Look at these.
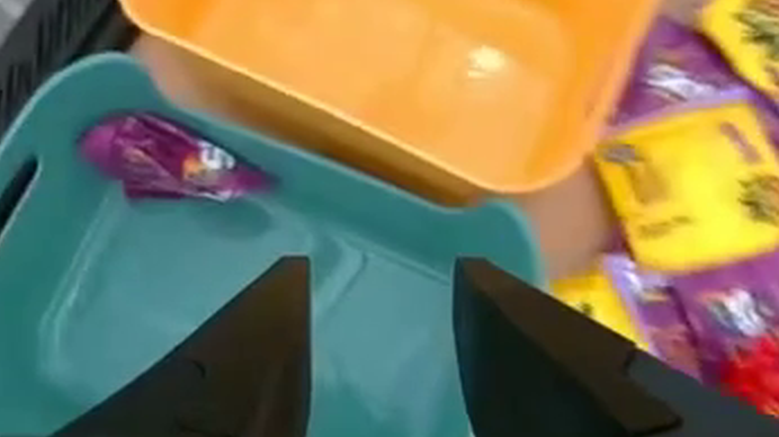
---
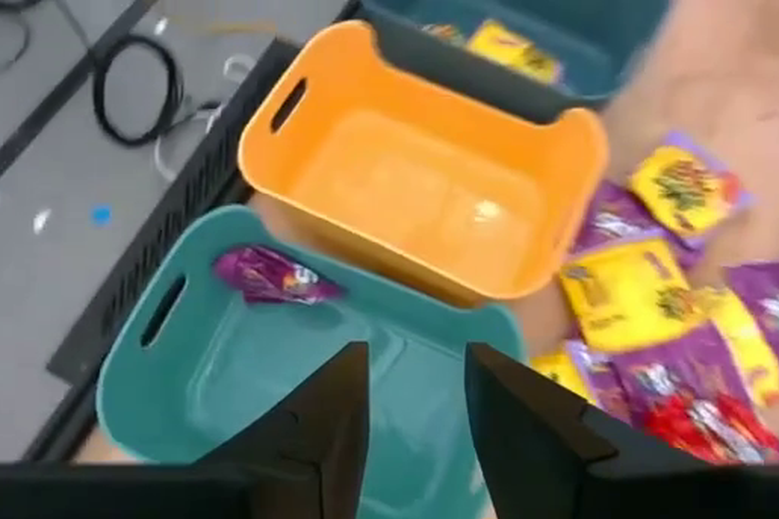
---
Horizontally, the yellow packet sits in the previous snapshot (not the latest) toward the right.
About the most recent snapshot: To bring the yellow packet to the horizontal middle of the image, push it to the left.
